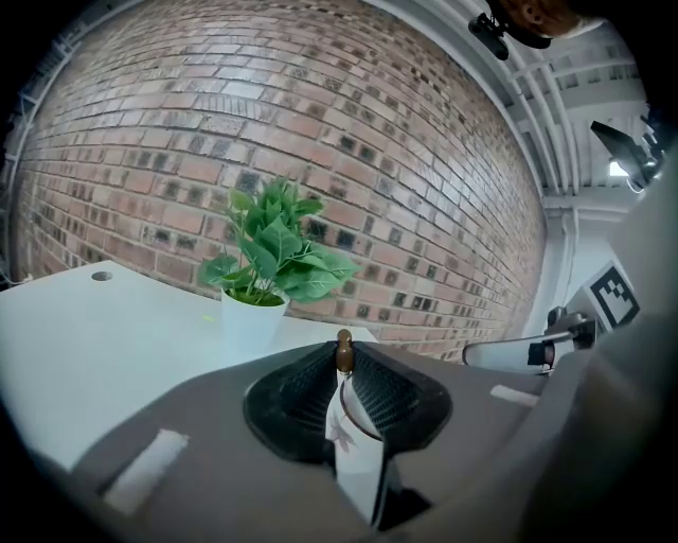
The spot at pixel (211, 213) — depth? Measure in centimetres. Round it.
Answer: 29 cm.
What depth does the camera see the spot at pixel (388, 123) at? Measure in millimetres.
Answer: 373 mm.
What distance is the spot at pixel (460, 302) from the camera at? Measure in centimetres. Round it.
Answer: 63 cm.
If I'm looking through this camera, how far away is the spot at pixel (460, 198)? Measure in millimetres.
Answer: 516 mm.
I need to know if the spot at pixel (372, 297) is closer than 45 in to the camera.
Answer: Yes.
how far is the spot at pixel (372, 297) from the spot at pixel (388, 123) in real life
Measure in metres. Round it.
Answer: 0.53 m.
